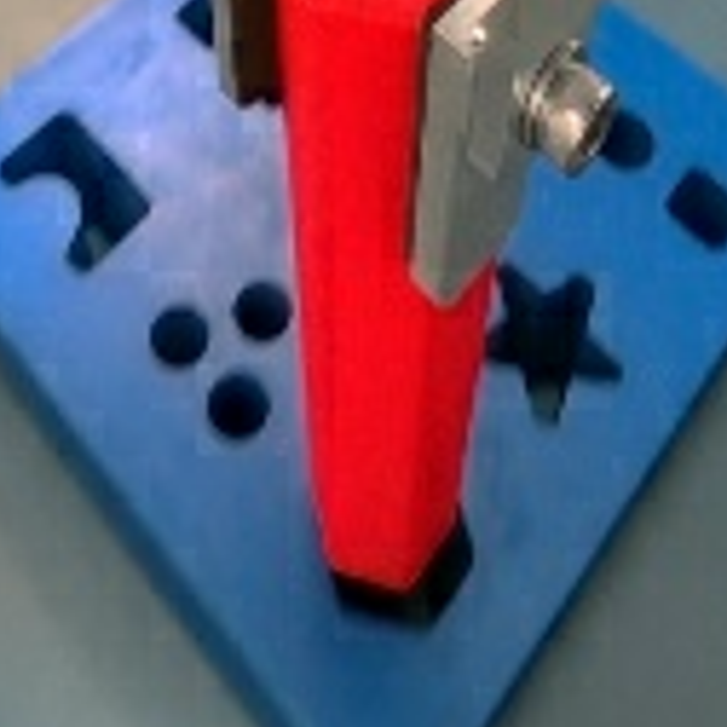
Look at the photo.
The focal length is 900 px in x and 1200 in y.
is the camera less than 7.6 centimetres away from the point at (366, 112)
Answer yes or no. no
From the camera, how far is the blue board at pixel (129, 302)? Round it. about 28 centimetres
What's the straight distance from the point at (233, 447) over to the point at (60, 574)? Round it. about 8 centimetres
